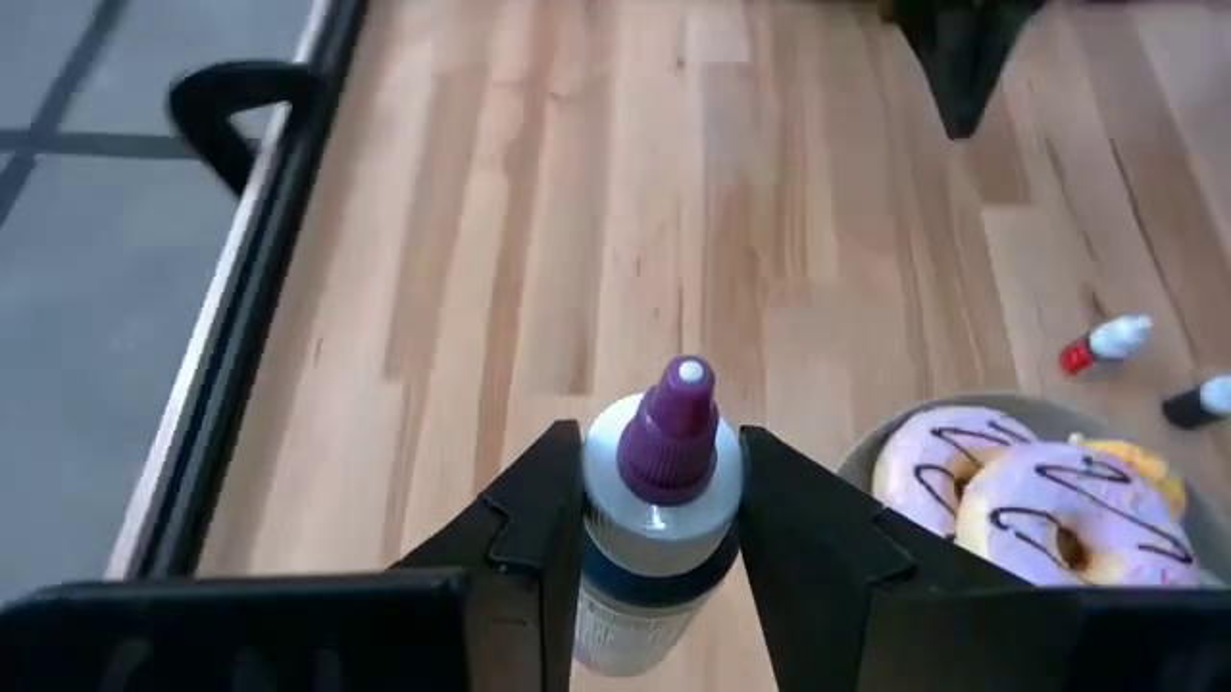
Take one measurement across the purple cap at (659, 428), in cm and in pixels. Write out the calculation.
Actual size ≈ 1.2 cm
Endpoints: (627, 426), (713, 433)
Apparent size = √((713 - 627)² + (433 - 426)²) = 86 px
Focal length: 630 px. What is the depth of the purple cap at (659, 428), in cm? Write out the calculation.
Distance from the camera = focal length × actual size / apparent size = 630 × 1.2 / 86 = 8.8 cm
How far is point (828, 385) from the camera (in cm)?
32.5
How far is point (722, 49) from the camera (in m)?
0.428
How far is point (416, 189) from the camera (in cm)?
38.6
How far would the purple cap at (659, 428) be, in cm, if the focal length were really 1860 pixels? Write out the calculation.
Distance from the camera = focal length × actual size / apparent size = 1860 × 1.2 / 86 = 26.0 cm
